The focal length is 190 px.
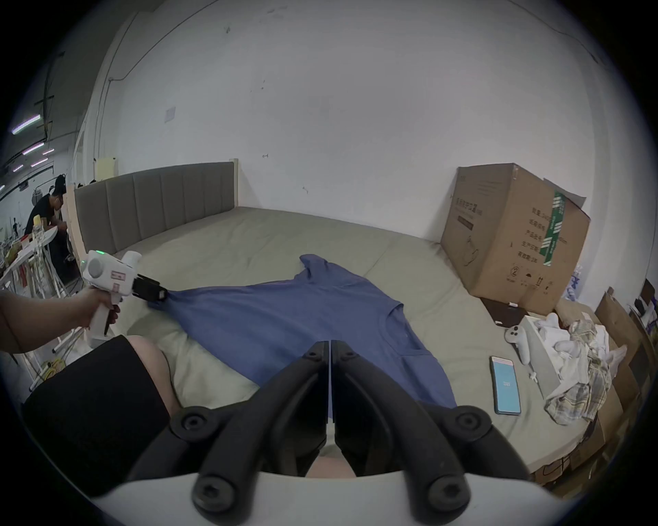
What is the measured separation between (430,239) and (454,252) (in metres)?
0.309

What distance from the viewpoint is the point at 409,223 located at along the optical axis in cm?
114.0

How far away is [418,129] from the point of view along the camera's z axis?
883 millimetres

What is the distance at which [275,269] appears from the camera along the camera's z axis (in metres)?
0.603

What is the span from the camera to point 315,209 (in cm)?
127.7

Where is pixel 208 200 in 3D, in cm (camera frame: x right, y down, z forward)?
(-80.5, -42.4, 110.1)

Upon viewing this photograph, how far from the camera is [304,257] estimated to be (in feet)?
2.122

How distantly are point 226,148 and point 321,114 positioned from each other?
0.811 meters

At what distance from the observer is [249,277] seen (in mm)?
543

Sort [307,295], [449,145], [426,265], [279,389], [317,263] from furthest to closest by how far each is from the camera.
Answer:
[449,145]
[426,265]
[317,263]
[307,295]
[279,389]

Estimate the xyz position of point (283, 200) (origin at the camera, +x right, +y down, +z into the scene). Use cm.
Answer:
(-32.1, -44.9, 131.1)

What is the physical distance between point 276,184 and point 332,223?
1.727ft

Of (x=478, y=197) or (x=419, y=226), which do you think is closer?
(x=478, y=197)

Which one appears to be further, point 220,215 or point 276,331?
point 220,215

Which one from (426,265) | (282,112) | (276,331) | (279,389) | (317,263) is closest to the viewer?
(279,389)

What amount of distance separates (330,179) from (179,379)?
122.0 cm

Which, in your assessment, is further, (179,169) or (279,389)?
(179,169)

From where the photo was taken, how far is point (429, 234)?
112.8cm

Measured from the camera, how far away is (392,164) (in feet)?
3.358

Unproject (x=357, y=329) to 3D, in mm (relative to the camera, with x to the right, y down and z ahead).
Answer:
(64, 145, 410)

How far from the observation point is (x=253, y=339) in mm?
346

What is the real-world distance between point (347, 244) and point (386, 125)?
2.548ft

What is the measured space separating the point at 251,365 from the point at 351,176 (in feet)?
3.706
